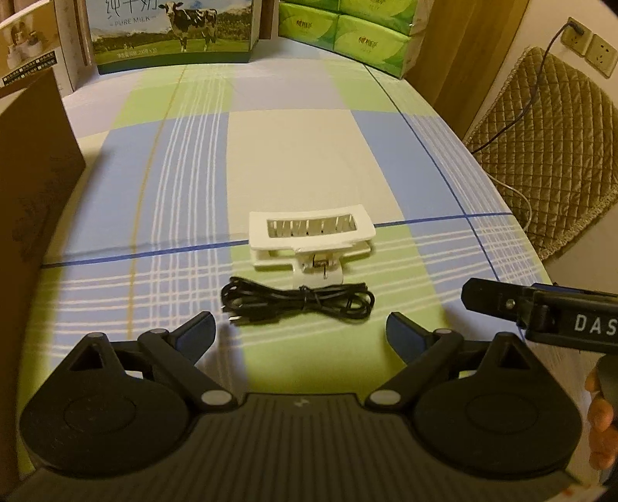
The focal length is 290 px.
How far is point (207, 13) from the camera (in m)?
0.293
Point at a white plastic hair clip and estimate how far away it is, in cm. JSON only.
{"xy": [309, 241], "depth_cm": 18.3}
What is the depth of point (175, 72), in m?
0.344
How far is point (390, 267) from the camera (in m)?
0.211
